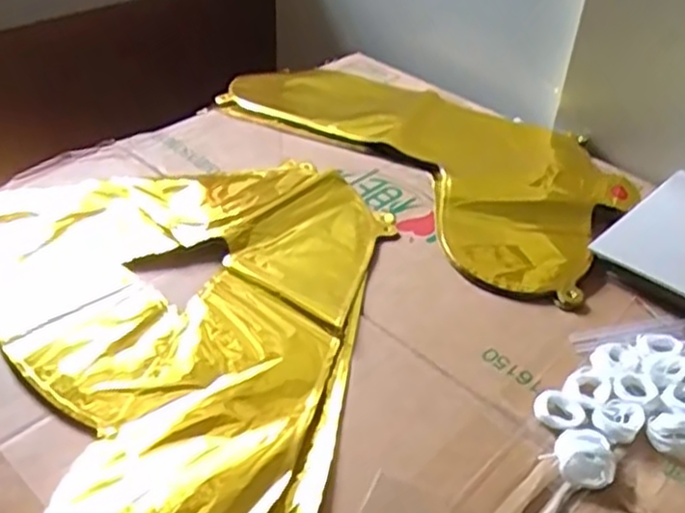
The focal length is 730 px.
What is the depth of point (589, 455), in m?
0.40
